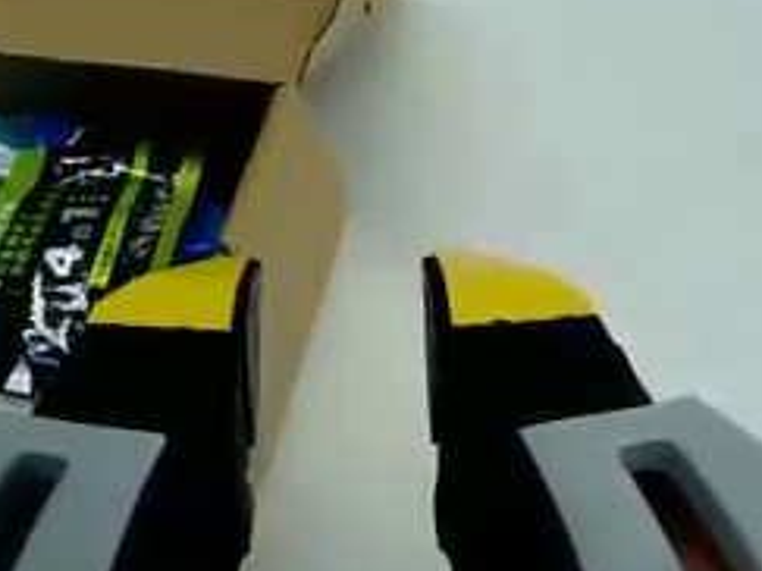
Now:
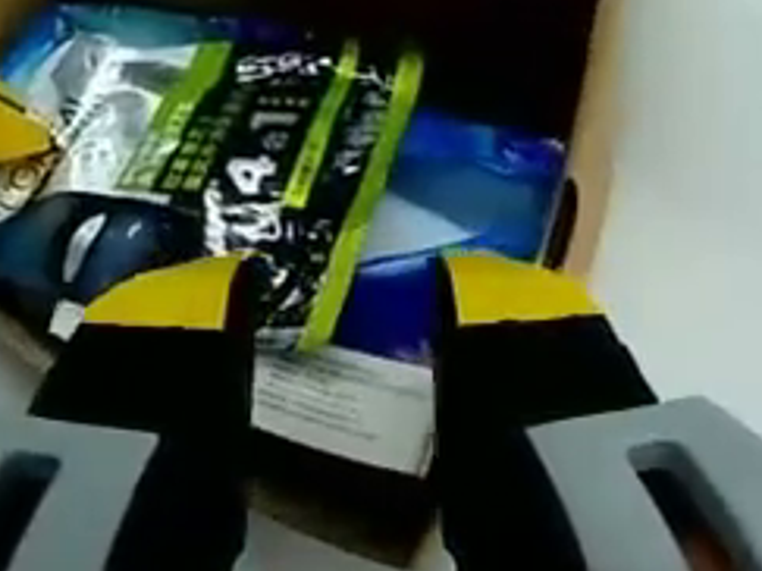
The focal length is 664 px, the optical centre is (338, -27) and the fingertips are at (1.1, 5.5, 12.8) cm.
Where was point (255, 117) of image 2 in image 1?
[65, 213]
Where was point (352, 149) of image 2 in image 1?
[144, 235]
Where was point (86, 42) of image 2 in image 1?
out of view
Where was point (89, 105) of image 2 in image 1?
out of view
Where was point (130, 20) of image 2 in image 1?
out of view
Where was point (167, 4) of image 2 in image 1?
out of view
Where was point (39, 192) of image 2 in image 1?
out of view
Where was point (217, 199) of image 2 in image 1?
[39, 281]
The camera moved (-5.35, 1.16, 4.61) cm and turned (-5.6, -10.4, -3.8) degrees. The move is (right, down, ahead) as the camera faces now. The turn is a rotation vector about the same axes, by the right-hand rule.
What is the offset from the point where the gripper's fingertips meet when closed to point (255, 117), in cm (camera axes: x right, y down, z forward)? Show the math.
Match in image 1: (65, 213)
Lens distortion: too large to triangulate
Depth ~ 21.1 cm
Right of the camera = (x - centre x) * depth / focal length = (255 - 338) * 21.1 / 664 = -2.6 cm
Down from the camera = (y - centre y) * depth / focal length = (117 - (-27)) * 21.1 / 664 = 4.6 cm
Offset = (right, down, depth) - fingertips = (-2.6, 4.6, 21.1) - (1.1, 5.5, 12.8) = (-3.7, -0.9, 8.3) cm
Would the fingertips close on that exact spot? no
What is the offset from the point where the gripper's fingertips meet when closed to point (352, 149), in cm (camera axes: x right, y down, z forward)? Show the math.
Match in image 1: (144, 235)
Lens distortion: too large to triangulate
Depth ~ 19.0 cm
Right of the camera ~ 0.4 cm
Down from the camera ~ 5.2 cm
Offset = (right, down, depth) - fingertips = (0.4, 5.2, 19.0) - (1.1, 5.5, 12.8) = (-0.7, -0.3, 6.2) cm
Would the fingertips close on that exact spot? no
